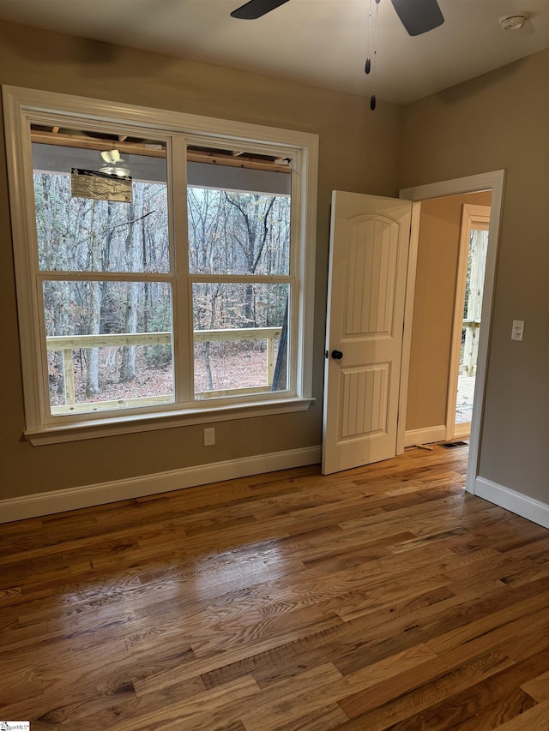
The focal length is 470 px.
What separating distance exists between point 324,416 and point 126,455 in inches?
54.8

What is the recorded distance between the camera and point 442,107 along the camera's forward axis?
10.7 feet

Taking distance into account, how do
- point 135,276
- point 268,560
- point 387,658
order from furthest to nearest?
point 135,276
point 268,560
point 387,658

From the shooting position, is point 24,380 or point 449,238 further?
point 449,238

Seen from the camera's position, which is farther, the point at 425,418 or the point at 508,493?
the point at 425,418

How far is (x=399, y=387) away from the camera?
378 centimetres

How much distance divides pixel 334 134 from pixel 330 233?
72 cm

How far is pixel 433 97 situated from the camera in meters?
3.33

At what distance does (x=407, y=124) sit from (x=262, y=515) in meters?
3.03

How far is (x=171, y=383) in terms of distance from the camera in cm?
318

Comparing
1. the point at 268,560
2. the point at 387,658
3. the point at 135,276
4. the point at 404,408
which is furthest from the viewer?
the point at 404,408

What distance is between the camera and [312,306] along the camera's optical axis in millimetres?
3488

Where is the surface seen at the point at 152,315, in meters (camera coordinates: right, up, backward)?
(-0.79, 0.32, -3.04)

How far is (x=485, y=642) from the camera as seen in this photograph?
1.90 metres

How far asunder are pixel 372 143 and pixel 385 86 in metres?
0.38

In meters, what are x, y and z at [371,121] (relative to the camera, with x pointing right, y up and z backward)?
(0.71, 1.80, -3.47)

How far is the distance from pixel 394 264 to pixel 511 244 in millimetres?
869

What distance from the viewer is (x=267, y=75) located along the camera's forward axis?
3045 millimetres

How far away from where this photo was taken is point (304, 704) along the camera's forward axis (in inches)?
63.2

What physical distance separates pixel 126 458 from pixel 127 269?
1.20 metres

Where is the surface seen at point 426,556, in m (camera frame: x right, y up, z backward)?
(0.80, -1.01, -2.49)

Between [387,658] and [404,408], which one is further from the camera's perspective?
[404,408]

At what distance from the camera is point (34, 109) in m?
2.56
